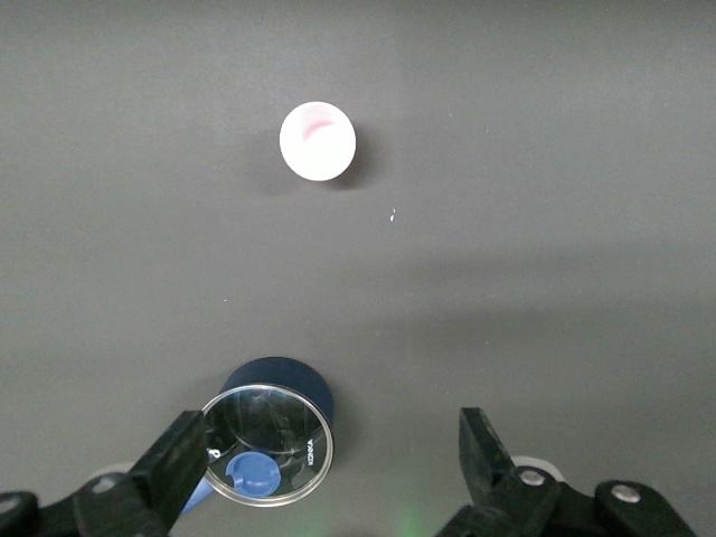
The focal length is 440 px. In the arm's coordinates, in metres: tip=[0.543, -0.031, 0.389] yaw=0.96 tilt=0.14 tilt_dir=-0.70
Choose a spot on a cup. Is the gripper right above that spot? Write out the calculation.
Cup: pixel (318, 141)
Going straight down, the gripper lands at: (357, 253)
Error right in the image: about -0.038 m
Error up in the image: about 0.133 m
Image right, in the arm's axes = (cos(yaw), sin(yaw)) = (cos(0.96), sin(0.96)) = (0.574, 0.819)
Image up, in the arm's axes = (-sin(yaw), cos(yaw)) = (-0.819, 0.574)
Move = error right * image right + error up * image up = -0.038 * (0.574, 0.819) + 0.133 * (-0.819, 0.574) = (-0.131, 0.045) m
Goal = tip + move = (0.543, -0.031) + (-0.131, 0.045) = (0.412, 0.014) m
Distance to move = sqrt((-0.131)^2 + 0.045^2) = 0.139 m
Lined up (within 0.02 m)? 0.139 >= 0.02, so no
